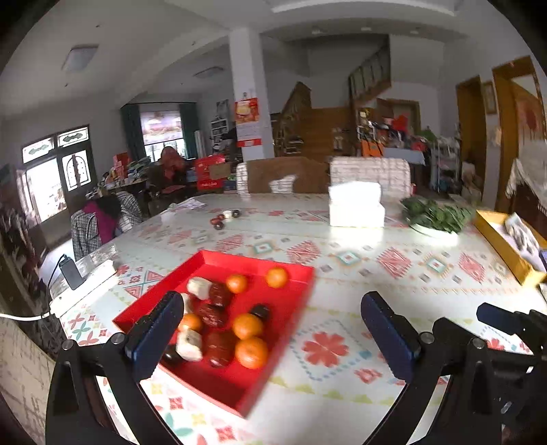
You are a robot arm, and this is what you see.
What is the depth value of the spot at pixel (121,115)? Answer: Close to 374.3 centimeters.
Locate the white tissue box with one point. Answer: (355,208)
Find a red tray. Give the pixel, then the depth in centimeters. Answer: (294,274), 33.0 centimeters
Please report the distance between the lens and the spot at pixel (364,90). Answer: Somewhere near 362.6 centimeters.
